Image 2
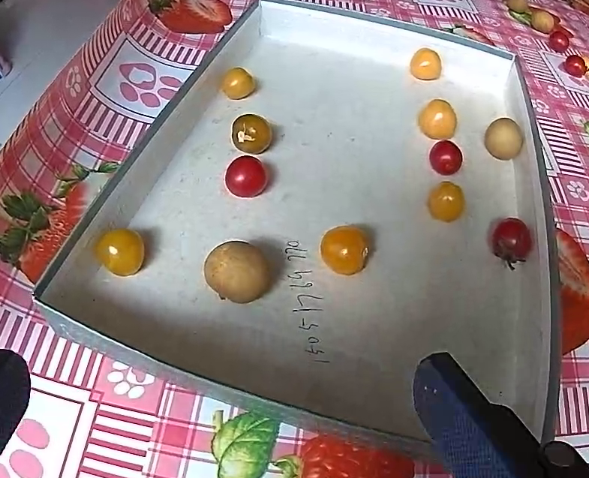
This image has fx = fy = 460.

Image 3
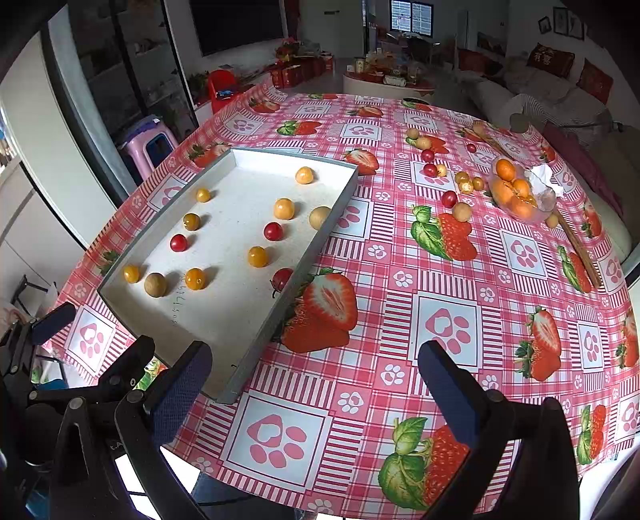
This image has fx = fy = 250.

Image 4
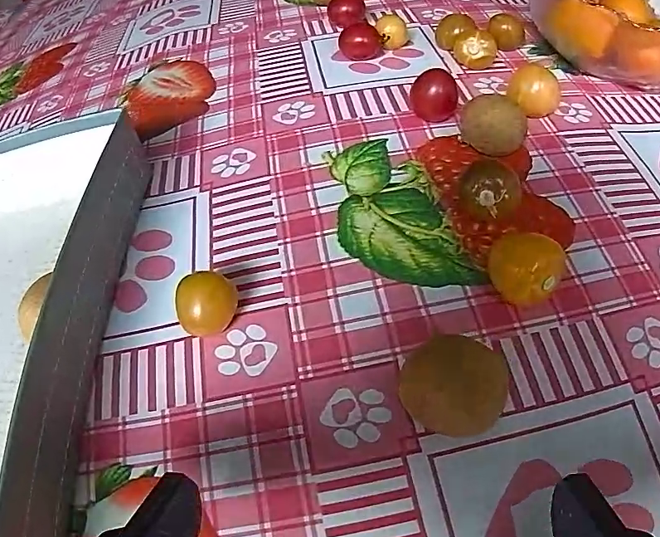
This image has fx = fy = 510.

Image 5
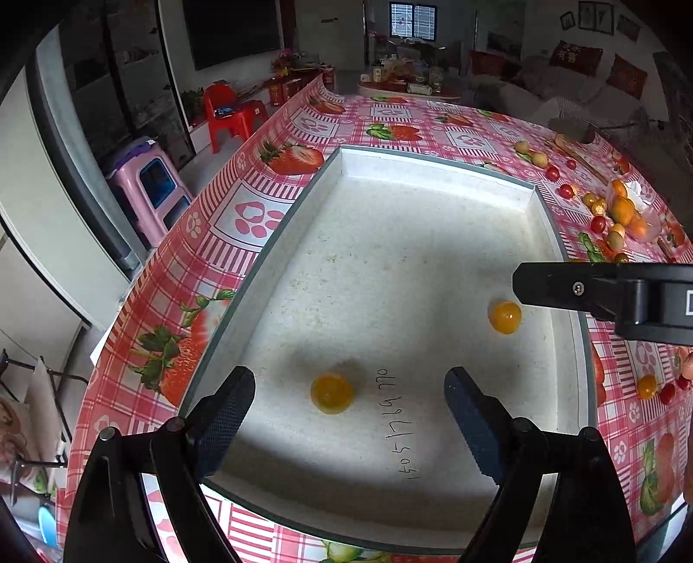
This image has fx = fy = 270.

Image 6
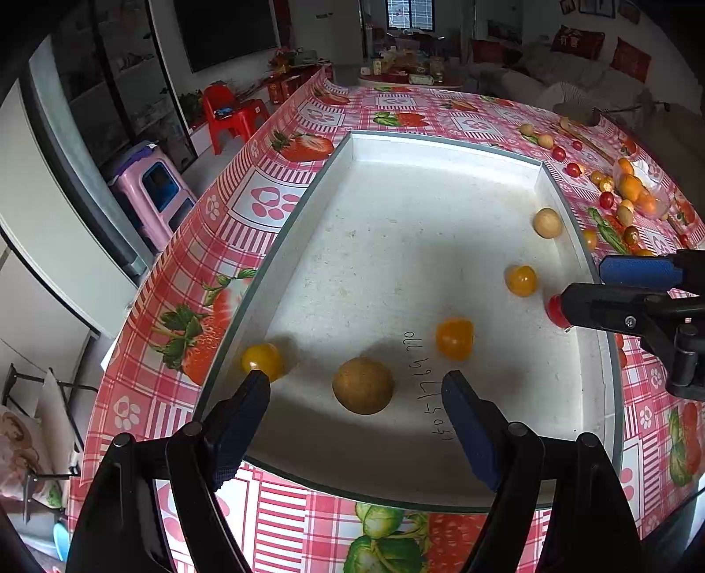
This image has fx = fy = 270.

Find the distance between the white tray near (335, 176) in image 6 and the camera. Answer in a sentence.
The estimated depth of the white tray near (335, 176) in image 6 from the camera is 23 cm.
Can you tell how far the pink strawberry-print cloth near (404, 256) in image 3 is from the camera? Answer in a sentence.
The distance between the lens and the pink strawberry-print cloth near (404, 256) in image 3 is 25 cm.
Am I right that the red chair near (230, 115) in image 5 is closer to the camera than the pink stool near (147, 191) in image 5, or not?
No.
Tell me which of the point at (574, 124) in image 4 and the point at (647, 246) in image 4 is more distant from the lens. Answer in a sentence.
Comparing the point at (647, 246) in image 4 and the point at (574, 124) in image 4, the more distant object is the point at (574, 124) in image 4.
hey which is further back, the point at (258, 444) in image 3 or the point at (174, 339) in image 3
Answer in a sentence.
Measured from the camera, the farther of the point at (258, 444) in image 3 and the point at (174, 339) in image 3 is the point at (174, 339) in image 3.
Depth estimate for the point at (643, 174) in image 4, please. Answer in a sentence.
Measured from the camera, the point at (643, 174) in image 4 is 19 cm away.
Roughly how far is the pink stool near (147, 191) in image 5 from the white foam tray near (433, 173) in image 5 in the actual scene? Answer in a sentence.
The distance separating the pink stool near (147, 191) in image 5 and the white foam tray near (433, 173) in image 5 is roughly 130 cm.
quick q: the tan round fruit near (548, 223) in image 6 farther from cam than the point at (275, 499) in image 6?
Yes.
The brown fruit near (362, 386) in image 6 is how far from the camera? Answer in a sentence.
The image puts the brown fruit near (362, 386) in image 6 at a depth of 11 cm.
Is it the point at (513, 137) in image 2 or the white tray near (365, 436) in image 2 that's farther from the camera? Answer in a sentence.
Given the point at (513, 137) in image 2 and the white tray near (365, 436) in image 2, the farther one from the lens is the point at (513, 137) in image 2.
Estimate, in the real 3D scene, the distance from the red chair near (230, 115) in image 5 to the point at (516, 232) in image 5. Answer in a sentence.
The actual distance between the red chair near (230, 115) in image 5 and the point at (516, 232) in image 5 is close to 196 cm.
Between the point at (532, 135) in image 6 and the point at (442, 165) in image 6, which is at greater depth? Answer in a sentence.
Of the pair the point at (532, 135) in image 6 and the point at (442, 165) in image 6, the one farther out is the point at (532, 135) in image 6.
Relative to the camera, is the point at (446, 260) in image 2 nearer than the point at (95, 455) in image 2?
No.
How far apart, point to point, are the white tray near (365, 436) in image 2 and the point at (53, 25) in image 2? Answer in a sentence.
The direct distance between the white tray near (365, 436) in image 2 and the point at (53, 25) in image 2 works out to 186 cm.
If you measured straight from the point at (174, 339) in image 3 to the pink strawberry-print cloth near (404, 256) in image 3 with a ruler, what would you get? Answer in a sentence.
Measured in 3D, the distance from the point at (174, 339) in image 3 to the pink strawberry-print cloth near (404, 256) in image 3 is 25 cm.
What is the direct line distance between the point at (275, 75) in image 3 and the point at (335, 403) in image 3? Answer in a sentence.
The estimated distance from the point at (335, 403) in image 3 to the point at (275, 75) in image 3 is 335 cm.
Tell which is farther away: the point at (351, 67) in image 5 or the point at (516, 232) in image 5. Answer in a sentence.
Of the point at (351, 67) in image 5 and the point at (516, 232) in image 5, the one with the larger depth is the point at (351, 67) in image 5.
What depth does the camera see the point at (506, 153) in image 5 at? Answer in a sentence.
The point at (506, 153) in image 5 is at a depth of 33 cm.
